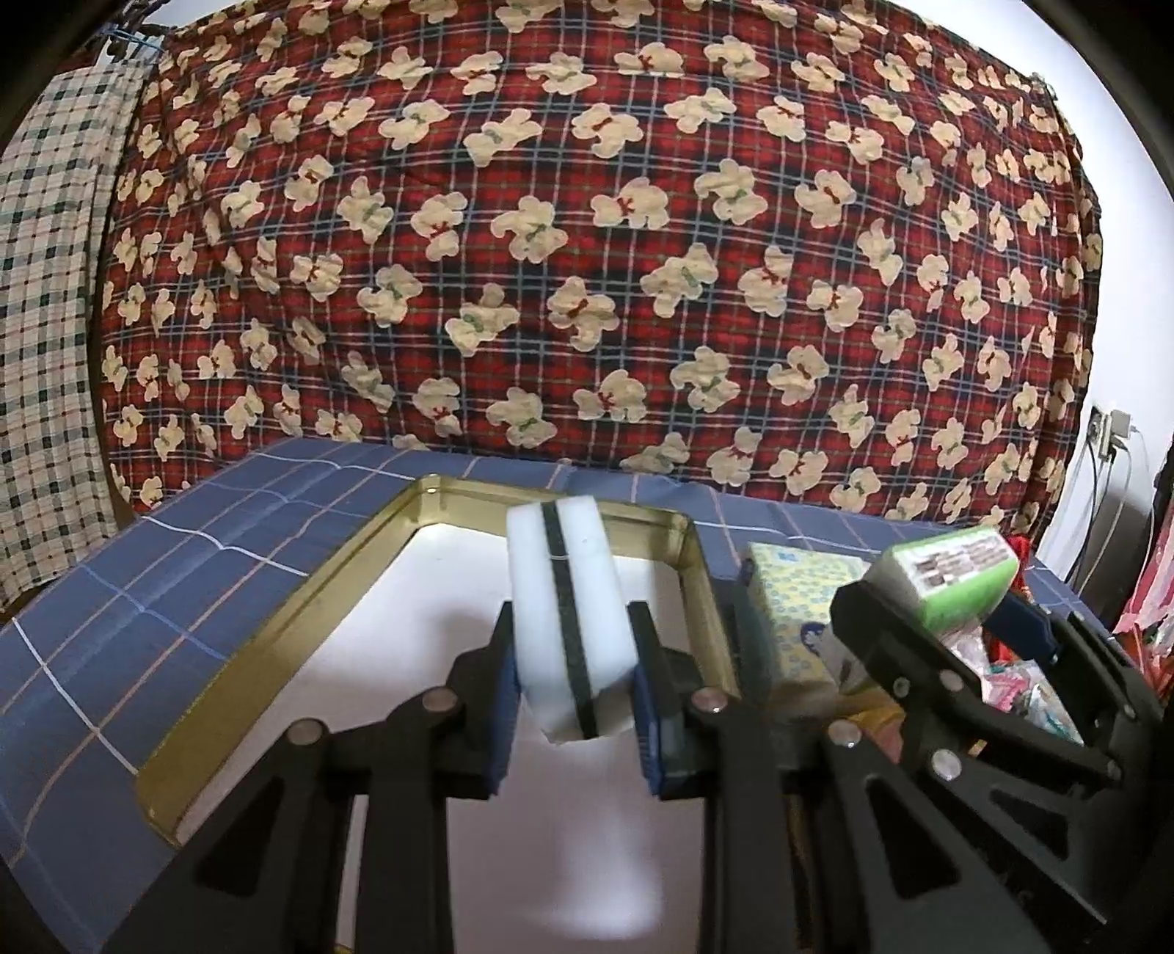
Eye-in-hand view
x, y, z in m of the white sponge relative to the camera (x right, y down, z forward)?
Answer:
(0.000, 0.029, 0.098)
